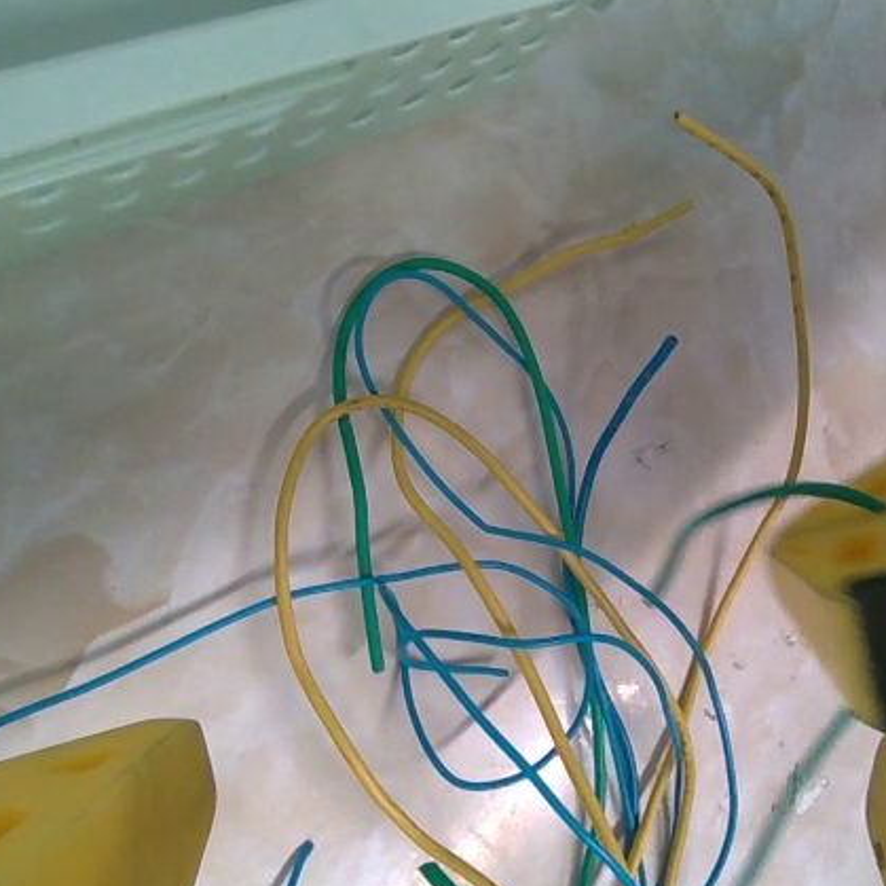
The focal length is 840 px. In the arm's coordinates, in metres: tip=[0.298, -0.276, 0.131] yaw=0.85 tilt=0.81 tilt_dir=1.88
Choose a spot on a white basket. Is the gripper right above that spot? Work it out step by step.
White basket: at (15, 149)
Where the gripper would land: (316, 704)
Error right in the image ~ -0.062 m
Error up in the image ~ 0.077 m
Image right, in the arm's axes = (cos(yaw), sin(yaw)) = (cos(0.85), sin(0.85)) = (0.660, 0.751)
Image up, in the arm's axes = (-sin(yaw), cos(yaw)) = (-0.751, 0.660)
Move = error right * image right + error up * image up = -0.062 * (0.660, 0.751) + 0.077 * (-0.751, 0.660) = (-0.099, 0.004) m
Goal = tip + move = (0.298, -0.276) + (-0.099, 0.004) = (0.199, -0.272) m
Length of the move = sqrt((-0.099)**2 + 0.004**2) = 0.099 m
Lined up (within 0.02 m)? 0.099 >= 0.02, so no
